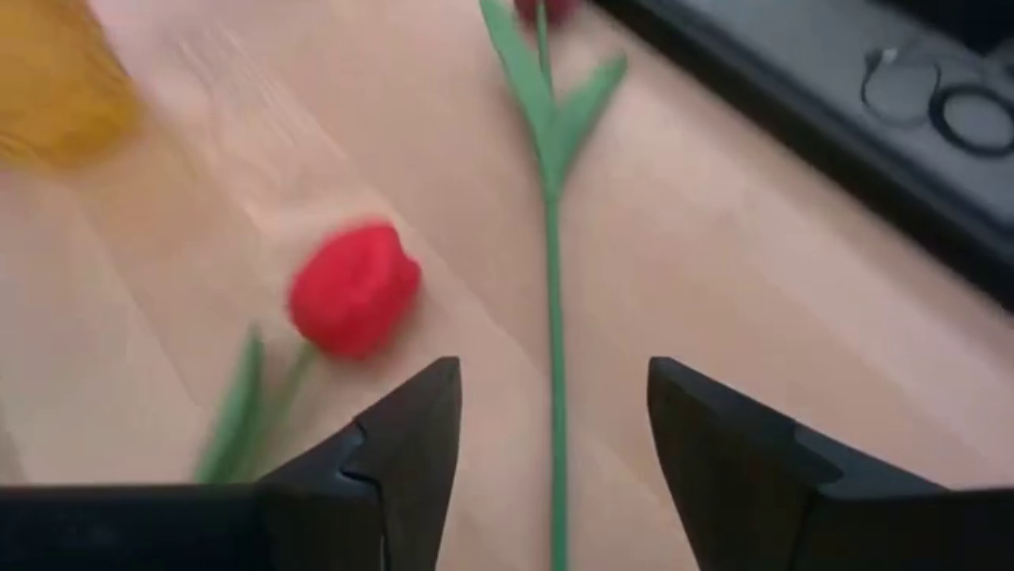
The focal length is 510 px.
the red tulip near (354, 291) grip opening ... 4.1 cm.
